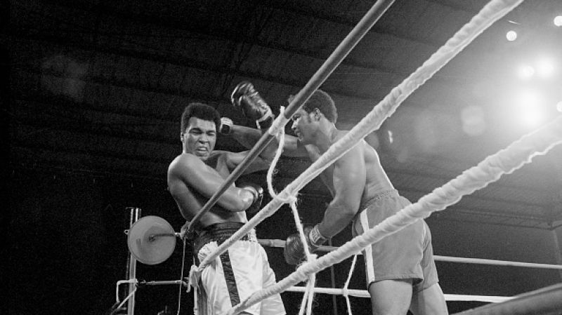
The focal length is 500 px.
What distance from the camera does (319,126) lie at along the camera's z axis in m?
1.95

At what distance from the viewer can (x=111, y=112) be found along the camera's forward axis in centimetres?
664

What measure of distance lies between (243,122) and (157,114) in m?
1.18

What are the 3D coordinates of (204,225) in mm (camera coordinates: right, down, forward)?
(-303, 269, 1973)

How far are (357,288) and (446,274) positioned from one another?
2006mm

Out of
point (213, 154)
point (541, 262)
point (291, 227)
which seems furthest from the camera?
point (541, 262)

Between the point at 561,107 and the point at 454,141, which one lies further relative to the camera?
the point at 454,141

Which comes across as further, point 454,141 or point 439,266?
point 439,266

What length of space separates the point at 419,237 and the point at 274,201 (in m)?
0.64

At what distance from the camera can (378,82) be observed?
660cm

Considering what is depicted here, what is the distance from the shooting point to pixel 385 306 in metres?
1.53

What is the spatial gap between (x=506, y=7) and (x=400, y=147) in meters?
7.76

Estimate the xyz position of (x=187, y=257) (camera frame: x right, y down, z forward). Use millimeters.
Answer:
(-1452, 1567, 7801)

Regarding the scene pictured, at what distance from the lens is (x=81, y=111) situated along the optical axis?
6.59 m

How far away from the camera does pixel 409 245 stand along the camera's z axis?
163 cm

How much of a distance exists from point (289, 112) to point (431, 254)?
97 centimetres

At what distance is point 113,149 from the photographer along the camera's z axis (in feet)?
24.7

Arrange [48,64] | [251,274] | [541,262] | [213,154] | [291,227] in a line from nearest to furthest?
1. [251,274]
2. [213,154]
3. [48,64]
4. [291,227]
5. [541,262]

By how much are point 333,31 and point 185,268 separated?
418 centimetres

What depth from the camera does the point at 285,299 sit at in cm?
823

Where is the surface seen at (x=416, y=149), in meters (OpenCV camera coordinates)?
(2.21, -0.14, 8.18)

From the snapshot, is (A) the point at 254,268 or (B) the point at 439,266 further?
(B) the point at 439,266

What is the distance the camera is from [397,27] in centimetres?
568
